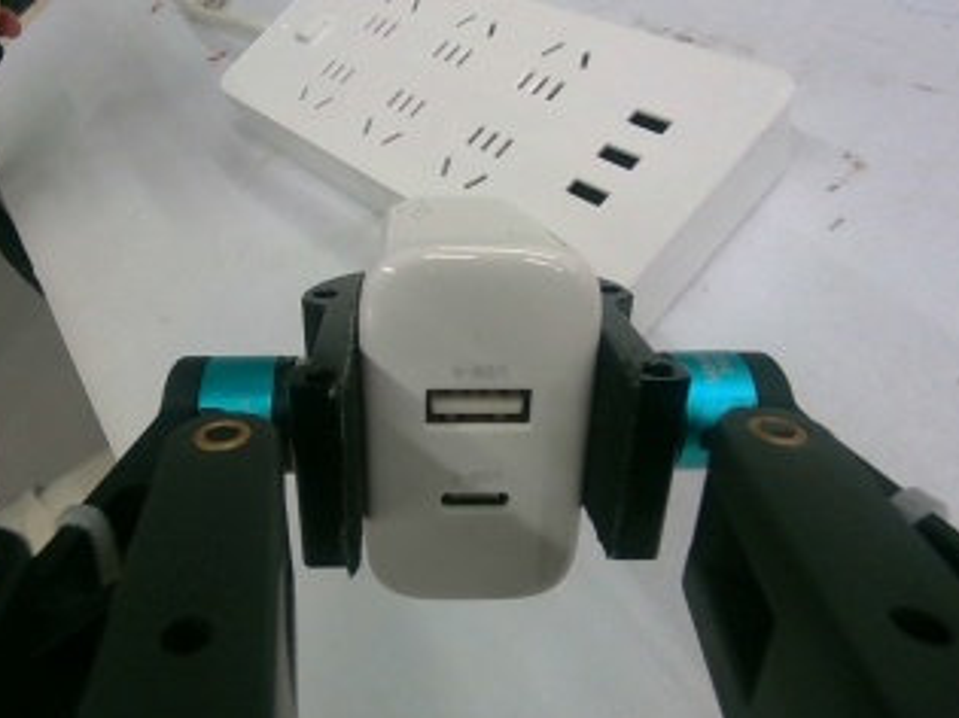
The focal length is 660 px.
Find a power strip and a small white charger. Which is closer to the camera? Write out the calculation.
Power strip: at (528, 104), depth ≈ 21.2 cm
Small white charger: at (482, 296), depth ≈ 8.9 cm
Depths: 8.9 < 21.2
Closer: small white charger
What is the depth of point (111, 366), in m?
0.285
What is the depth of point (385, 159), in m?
0.228
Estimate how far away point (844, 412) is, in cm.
16.6
